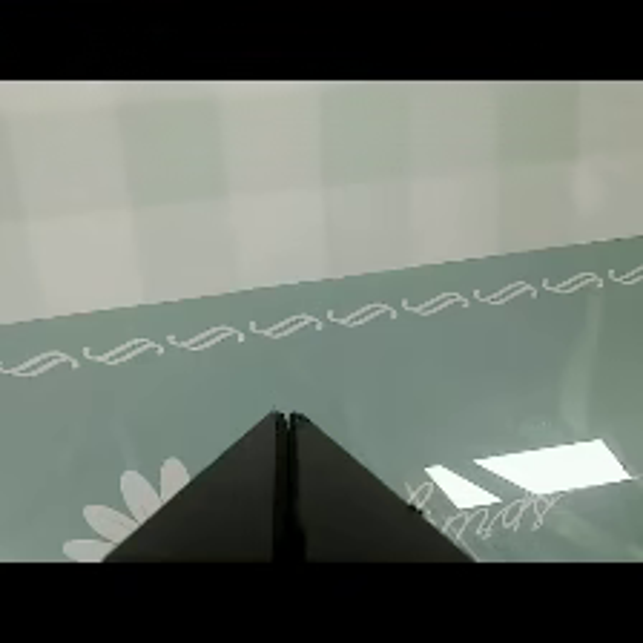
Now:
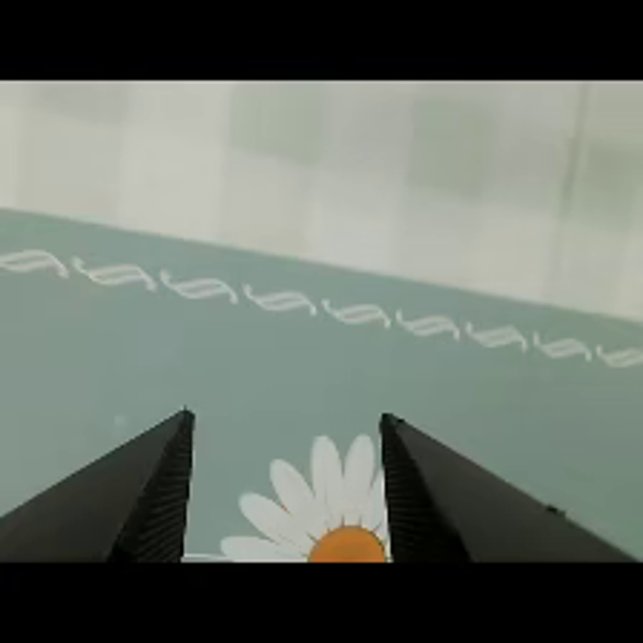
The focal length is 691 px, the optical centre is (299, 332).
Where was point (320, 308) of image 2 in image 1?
[80, 361]
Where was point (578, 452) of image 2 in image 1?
[408, 408]
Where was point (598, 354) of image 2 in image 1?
[405, 310]
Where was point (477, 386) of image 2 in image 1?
[280, 380]
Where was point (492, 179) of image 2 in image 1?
[227, 167]
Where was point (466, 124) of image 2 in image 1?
[176, 116]
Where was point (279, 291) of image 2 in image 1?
[30, 358]
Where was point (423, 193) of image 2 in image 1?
[151, 209]
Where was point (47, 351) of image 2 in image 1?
out of view
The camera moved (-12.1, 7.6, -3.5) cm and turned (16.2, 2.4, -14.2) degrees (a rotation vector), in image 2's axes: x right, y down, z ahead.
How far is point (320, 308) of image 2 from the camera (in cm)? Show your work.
In image 1: (80, 361)
Lens distortion: small
Corrected for the turn = (80, 361) rotated by (-16.2, -2.4, 14.2) degrees = (12, 501)
Disparity in x = 12 - 320 = -308 px
Pixels from centre = 12 - 299 = -287 px
Depth = (focal length * move right - pixels from centre * move ahead) / disparity = (691 * (-12.1) - (-287) * (-3.5)) / (-308) = (-8361.1 - 1004.5) / (-308) = -9365.6 / (-308) = 30.4 cm
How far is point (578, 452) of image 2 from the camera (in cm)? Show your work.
In image 1: (408, 408)
Lens distortion: small
Corrected for the turn = (408, 408) rotated by (-16.2, -2.4, 14.2) degrees = (337, 638)
Disparity in x = 337 - 578 = -241 px
Pixels from centre = 337 - 299 = 38 px
Depth = (focal length * move right - pixels from centre * move ahead) / disparity = (691 * (-12.1) - 38 * (-3.5)) / (-241) = (-8361.1 - (-133)) / (-241) = -8228.1 / (-241) = 34.1 cm
